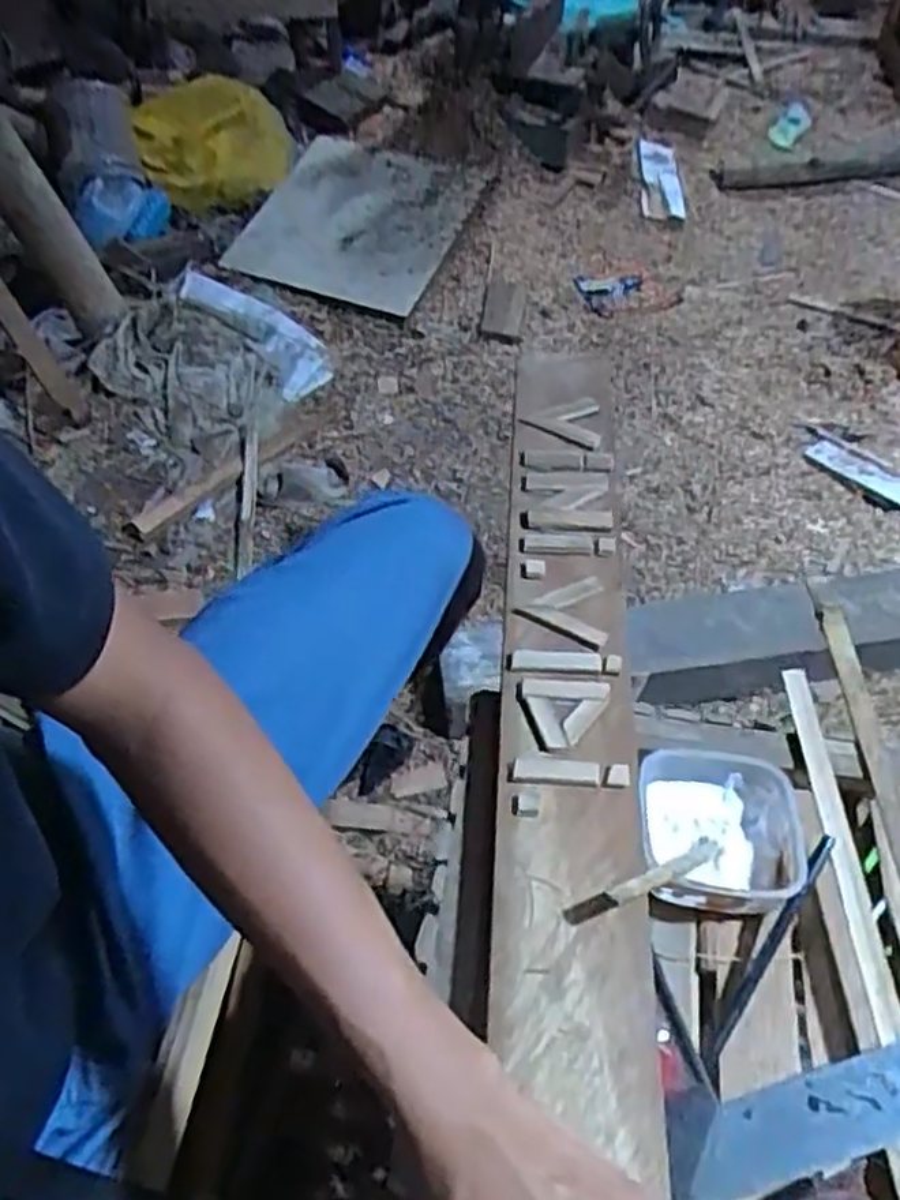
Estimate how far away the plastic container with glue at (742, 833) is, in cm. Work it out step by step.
Endpoints: (641, 832), (802, 832)
Physical span ~ 9.9 cm
Span in pixels = 802 - 641 = 161 px
Focal length ~ 890 px
Depth = focal length * physical span / span in pixels = 890 * 9.9 / 161 = 54.7 cm
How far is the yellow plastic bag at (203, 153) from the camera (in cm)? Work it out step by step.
Endpoints: (134, 142), (294, 143)
Physical span ~ 28.6 cm
Span in pixels = sqrt((294 - 134)**2 + (143 - 142)**2) = 160 px
Depth = focal length * physical span / span in pixels = 890 * 28.6 / 160 = 159.1 cm
